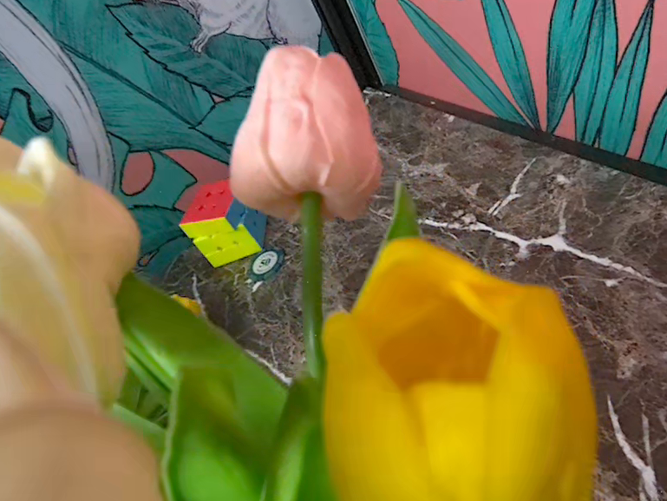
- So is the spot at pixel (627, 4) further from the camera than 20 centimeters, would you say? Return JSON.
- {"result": true}
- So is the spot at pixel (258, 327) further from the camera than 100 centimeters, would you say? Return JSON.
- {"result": false}
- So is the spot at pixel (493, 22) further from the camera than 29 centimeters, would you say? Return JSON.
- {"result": true}
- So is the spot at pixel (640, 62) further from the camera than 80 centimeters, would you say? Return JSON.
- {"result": false}
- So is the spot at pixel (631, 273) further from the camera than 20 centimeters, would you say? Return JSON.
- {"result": true}
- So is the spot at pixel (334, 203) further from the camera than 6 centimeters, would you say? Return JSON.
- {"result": true}
